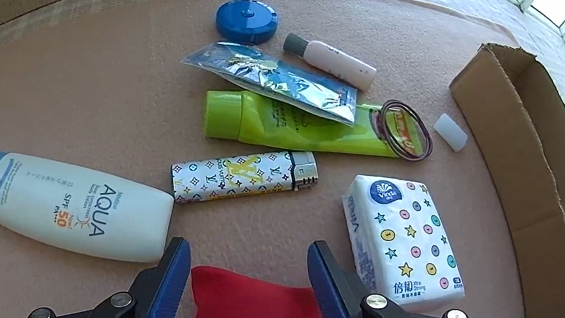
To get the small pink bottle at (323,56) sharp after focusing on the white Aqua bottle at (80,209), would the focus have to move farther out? yes
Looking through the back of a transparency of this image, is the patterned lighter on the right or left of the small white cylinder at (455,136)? right
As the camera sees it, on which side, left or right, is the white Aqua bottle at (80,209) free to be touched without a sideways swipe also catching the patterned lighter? left
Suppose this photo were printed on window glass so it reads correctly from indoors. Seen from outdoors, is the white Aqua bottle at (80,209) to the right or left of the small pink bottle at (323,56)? right
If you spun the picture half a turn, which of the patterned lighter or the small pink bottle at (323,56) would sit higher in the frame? the patterned lighter
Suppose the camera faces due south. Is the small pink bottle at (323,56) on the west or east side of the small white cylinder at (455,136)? east
